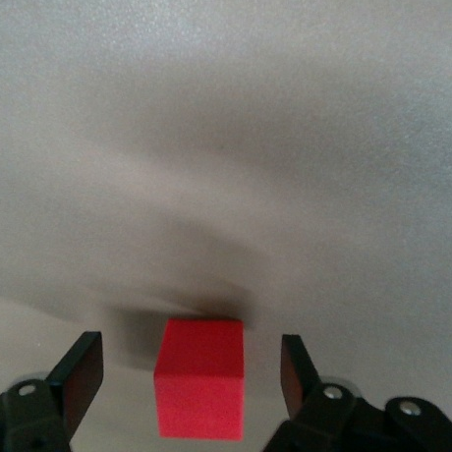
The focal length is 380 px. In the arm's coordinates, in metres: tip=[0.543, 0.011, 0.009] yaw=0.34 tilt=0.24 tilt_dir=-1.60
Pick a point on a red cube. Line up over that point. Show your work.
Red cube: at (201, 376)
Spot straight below the gripper: (191, 364)
Gap right in the image ≈ 0.008 m
Gap up in the image ≈ 0.017 m, ignoring height (the point only appears below the landing spot because of the viewpoint)
Image right, in the arm's axes = (cos(yaw), sin(yaw)) = (cos(0.34), sin(0.34)) = (0.943, 0.333)
Image up, in the arm's axes = (-sin(yaw), cos(yaw)) = (-0.333, 0.943)
Move = gap right × image right + gap up × image up = 0.008 × (0.943, 0.333) + 0.017 × (-0.333, 0.943) = (0.002, 0.019) m
New position = tip + move = (0.543, 0.011) + (0.002, 0.019) = (0.545, 0.030) m
Length of the move = √(0.002² + 0.019²) = 0.019 m
Lined up already (within 0.02 m)? 0.019 < 0.02, so yes
